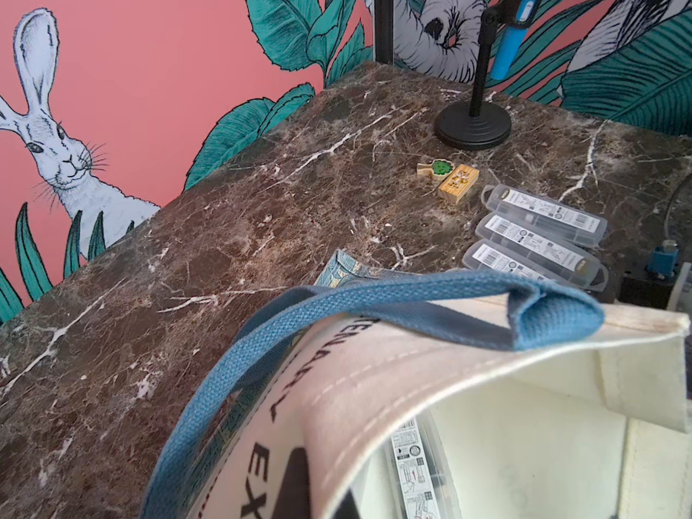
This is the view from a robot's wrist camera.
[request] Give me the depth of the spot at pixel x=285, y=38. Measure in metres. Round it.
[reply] That's 0.65 metres.
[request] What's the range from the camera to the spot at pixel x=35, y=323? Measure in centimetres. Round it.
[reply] The camera is 47 centimetres from the spot at pixel x=35, y=323.
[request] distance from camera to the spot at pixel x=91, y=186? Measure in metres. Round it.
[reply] 0.49 metres from the camera.
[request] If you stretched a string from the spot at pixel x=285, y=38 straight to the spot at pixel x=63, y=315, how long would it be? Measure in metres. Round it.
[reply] Estimated: 0.55 metres.
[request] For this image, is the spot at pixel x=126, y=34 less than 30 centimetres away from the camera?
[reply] No.
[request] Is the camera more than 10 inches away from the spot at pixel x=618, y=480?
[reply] No.
